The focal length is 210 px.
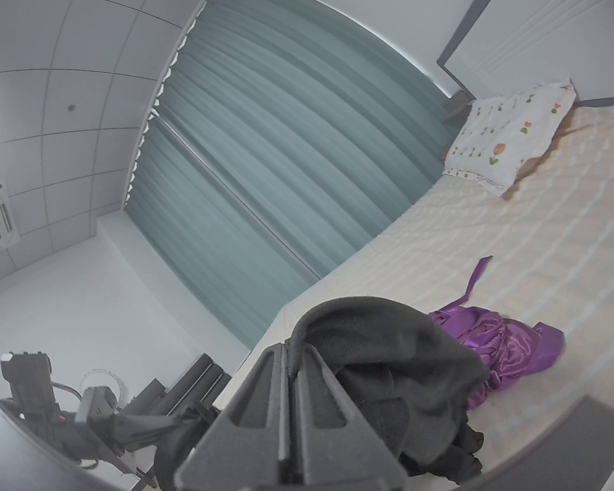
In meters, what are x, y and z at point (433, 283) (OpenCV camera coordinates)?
(0.349, 0.105, 0.544)

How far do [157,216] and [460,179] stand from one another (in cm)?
301.3

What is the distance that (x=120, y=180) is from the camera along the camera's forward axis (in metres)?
2.124

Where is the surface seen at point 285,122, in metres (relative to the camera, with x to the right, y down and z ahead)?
(-0.151, -0.942, 1.490)

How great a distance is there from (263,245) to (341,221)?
781mm

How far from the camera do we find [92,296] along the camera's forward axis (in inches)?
74.30

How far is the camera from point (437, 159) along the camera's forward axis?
131.0cm

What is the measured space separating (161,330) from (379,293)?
9.300 ft

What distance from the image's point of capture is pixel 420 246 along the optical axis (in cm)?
75.7

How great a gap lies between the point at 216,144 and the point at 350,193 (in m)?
1.271

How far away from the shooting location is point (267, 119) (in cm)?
151.4

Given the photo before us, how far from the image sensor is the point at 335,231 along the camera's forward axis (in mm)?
1731

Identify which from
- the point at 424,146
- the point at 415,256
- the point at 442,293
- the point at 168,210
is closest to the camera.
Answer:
the point at 442,293

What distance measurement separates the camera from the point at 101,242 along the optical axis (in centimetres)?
227.6

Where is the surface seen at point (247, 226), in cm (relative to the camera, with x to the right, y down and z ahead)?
(-55.7, -18.0, 196.1)

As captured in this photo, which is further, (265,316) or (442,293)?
(265,316)

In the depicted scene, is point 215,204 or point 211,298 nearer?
point 215,204

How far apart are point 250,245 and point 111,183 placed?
2098 millimetres

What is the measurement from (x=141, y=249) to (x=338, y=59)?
3.130 m

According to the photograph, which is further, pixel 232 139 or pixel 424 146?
pixel 232 139

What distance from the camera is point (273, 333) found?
4.503 feet

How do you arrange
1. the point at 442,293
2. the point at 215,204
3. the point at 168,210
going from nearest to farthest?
1. the point at 442,293
2. the point at 215,204
3. the point at 168,210

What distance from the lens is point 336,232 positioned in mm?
1732
